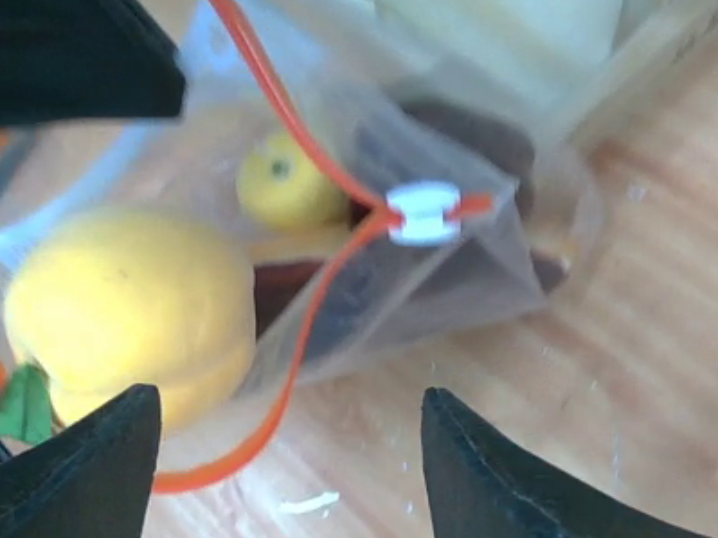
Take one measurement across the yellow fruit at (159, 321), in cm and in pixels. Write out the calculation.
Actual size ≈ 7.8 cm
Opposite edges: (3, 308), (254, 330)
Apparent size = √((254 - 3)² + (330 - 308)²) = 252 px
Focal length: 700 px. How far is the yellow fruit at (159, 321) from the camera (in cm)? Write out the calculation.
Distance from the camera = focal length × actual size / apparent size = 700 × 7.8 / 252 = 21.7 cm
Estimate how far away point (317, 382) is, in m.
0.396
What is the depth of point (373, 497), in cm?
37.6
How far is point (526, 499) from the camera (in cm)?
8.7
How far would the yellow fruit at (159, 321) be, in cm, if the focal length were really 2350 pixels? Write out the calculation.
Distance from the camera = focal length × actual size / apparent size = 2350 × 7.8 / 252 = 72.7 cm
